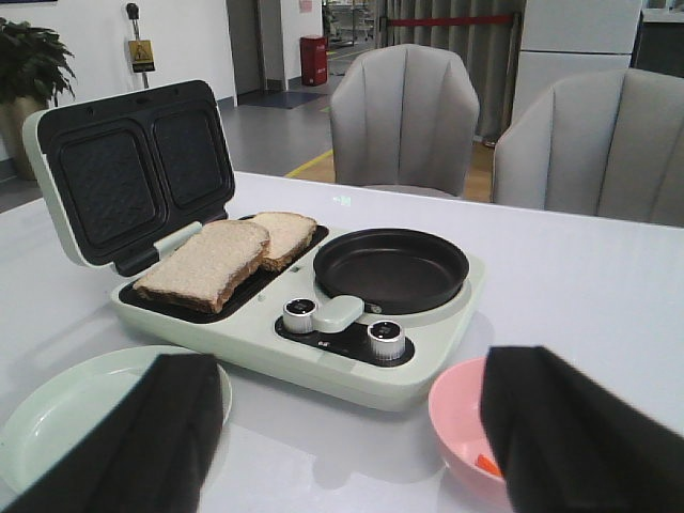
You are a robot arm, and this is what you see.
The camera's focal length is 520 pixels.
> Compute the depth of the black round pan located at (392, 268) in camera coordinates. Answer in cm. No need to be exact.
59 cm
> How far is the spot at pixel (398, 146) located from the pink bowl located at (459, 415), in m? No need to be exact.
1.50 m
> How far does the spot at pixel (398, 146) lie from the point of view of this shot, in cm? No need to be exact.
185 cm
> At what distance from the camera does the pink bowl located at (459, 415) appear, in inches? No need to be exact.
17 in
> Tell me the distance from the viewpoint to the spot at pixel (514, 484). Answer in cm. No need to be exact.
9 cm
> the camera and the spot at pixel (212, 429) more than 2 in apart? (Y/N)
Y
